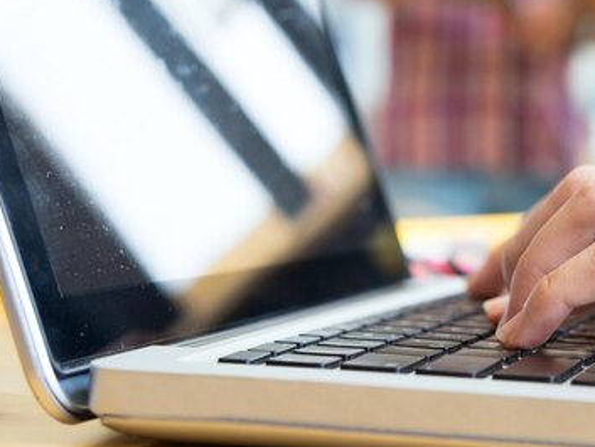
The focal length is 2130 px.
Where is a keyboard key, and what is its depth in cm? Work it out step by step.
Location: (541, 368)
Edge pixels: (494, 375), (582, 366)
Size in the image = √((582 − 494)² + (375 − 366)²) = 88 px
Real size ≈ 2.4 cm
Depth = focal length × real size ÷ size in the image = 2130 × 2.4 ÷ 88 = 58.1 cm
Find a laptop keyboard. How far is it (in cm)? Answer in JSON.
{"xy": [482, 355], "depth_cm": 60.3}
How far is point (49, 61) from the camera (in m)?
0.623
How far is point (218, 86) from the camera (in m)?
0.683
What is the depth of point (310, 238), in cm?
70.8
